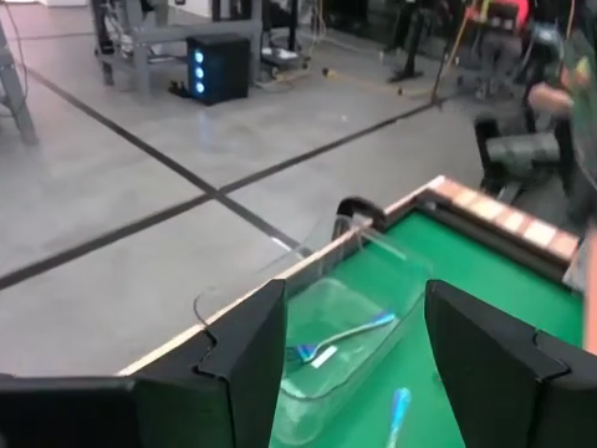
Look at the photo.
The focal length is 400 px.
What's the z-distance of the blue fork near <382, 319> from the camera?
approximately 54.0 centimetres

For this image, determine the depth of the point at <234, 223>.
approximately 212.9 centimetres

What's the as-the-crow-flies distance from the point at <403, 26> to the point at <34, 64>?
approximately 403.0 centimetres

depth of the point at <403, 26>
approximately 497.7 centimetres

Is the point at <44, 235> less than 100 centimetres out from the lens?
no

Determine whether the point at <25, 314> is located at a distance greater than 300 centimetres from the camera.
no

